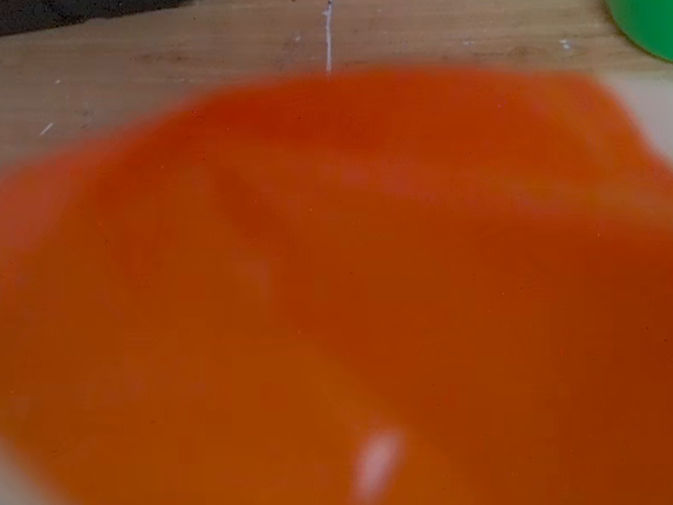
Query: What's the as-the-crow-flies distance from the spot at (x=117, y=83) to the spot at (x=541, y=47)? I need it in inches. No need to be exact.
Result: 7
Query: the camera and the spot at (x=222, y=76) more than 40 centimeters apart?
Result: No.
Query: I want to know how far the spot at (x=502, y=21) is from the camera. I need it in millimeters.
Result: 214
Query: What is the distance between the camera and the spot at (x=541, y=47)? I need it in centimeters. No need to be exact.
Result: 20
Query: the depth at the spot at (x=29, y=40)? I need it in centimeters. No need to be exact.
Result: 29
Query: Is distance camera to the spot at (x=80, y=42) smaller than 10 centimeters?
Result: No.
